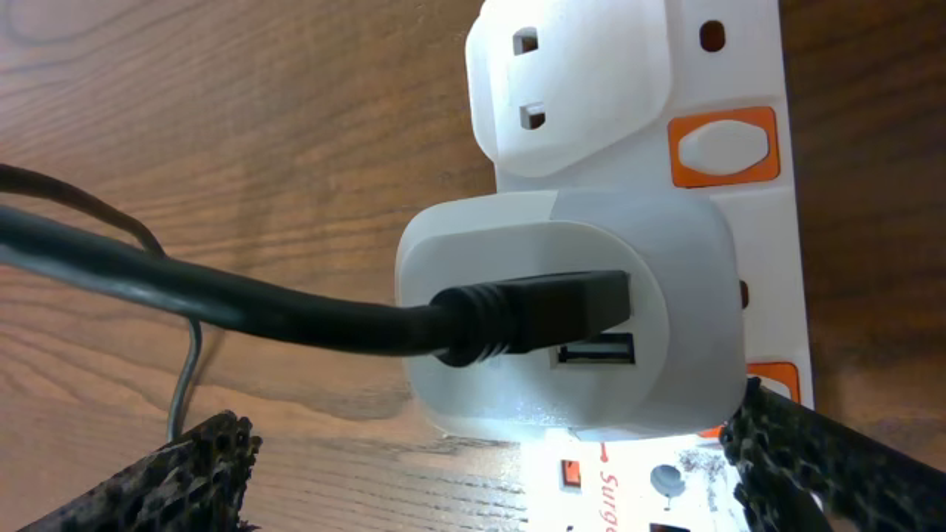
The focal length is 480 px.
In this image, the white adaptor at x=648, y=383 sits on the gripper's right.
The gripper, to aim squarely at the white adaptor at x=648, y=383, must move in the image up.
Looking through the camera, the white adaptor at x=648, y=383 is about 7.8 centimeters away.
